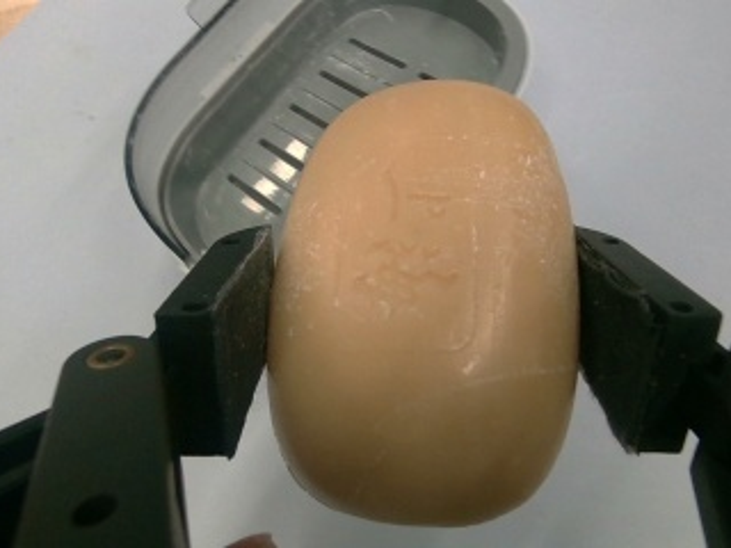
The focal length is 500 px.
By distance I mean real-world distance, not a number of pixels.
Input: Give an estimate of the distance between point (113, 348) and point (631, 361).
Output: ~3 in
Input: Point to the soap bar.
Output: (423, 309)
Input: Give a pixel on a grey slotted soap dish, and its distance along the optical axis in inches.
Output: (243, 138), 7 in
